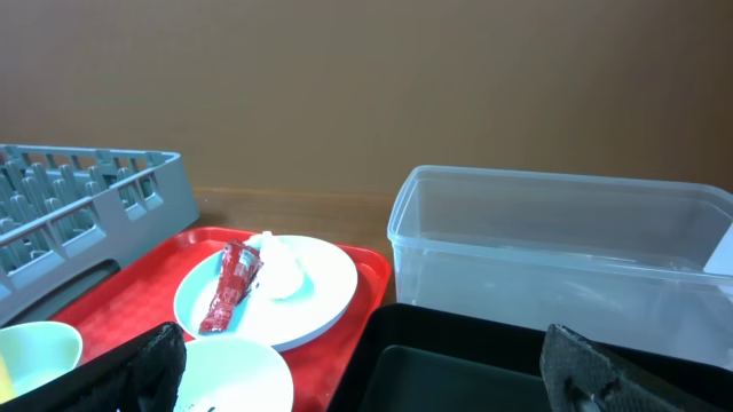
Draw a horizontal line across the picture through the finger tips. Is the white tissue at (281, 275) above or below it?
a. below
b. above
b. above
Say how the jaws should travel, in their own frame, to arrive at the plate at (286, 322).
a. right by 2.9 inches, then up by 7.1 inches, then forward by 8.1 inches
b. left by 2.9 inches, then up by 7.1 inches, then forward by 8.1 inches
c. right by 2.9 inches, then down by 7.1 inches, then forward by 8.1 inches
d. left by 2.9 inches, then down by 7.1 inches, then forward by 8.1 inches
d. left by 2.9 inches, then down by 7.1 inches, then forward by 8.1 inches
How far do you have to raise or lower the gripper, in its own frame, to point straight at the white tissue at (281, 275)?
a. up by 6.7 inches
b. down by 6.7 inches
b. down by 6.7 inches
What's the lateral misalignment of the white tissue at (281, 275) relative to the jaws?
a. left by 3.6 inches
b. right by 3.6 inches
a. left by 3.6 inches
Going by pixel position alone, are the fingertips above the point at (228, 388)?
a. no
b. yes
b. yes
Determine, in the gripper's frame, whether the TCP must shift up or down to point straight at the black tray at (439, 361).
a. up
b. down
b. down
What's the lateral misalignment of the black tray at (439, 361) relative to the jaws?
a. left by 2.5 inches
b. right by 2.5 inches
b. right by 2.5 inches
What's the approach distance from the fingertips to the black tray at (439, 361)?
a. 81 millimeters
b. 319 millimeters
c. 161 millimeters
c. 161 millimeters
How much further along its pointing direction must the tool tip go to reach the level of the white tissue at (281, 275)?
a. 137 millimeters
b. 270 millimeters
b. 270 millimeters
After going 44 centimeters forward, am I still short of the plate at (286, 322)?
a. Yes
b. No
b. No
